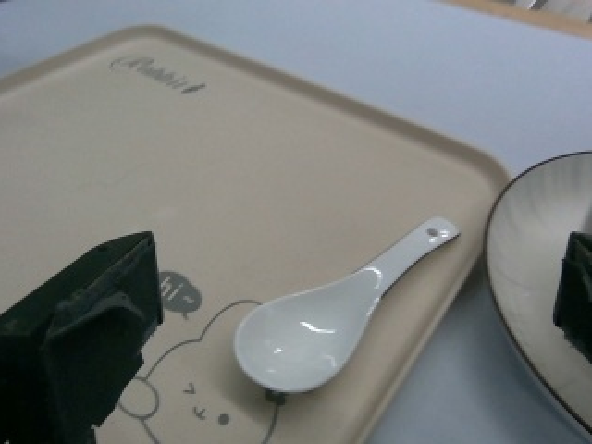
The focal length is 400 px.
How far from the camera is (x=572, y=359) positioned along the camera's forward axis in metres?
0.16

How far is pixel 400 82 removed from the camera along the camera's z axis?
1.070 ft

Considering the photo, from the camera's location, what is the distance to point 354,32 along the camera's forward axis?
39.1 cm

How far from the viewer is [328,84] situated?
1.083 feet

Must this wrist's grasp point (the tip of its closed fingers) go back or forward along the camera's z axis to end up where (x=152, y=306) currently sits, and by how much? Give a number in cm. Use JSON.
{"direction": "back", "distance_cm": 2.5}

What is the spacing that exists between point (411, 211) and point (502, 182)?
6.0cm

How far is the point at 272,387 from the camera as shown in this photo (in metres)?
0.16

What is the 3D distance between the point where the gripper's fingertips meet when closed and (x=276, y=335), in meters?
0.08

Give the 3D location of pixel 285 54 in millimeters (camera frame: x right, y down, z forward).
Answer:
(-9, -153, 367)

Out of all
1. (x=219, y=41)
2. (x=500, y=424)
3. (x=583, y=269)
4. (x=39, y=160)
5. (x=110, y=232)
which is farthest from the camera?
(x=219, y=41)

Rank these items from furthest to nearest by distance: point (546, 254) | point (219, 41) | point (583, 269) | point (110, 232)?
1. point (219, 41)
2. point (110, 232)
3. point (546, 254)
4. point (583, 269)

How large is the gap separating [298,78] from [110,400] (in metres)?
0.28

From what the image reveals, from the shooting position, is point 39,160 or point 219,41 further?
point 219,41

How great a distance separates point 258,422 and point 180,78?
0.924 feet

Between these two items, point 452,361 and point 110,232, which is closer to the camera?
point 452,361

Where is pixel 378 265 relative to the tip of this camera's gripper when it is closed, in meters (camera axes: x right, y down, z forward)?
(0.027, 0.014, 0.093)

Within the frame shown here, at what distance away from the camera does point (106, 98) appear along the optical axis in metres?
0.33

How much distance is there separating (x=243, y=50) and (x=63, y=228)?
0.752 ft

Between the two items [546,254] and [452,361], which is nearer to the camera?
[452,361]

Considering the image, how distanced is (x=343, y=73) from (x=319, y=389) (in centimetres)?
26.5

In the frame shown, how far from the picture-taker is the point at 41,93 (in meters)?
0.34

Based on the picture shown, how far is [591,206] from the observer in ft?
0.69

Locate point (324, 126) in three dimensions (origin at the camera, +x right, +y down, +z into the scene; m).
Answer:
(0.021, -0.068, 0.287)

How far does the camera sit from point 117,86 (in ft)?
1.12

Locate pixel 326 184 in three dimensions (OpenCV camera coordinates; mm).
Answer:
(19, -23, 248)

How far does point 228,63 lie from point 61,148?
14.8 centimetres

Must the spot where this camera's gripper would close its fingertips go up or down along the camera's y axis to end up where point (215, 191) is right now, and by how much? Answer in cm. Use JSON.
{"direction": "up", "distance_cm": 2.7}
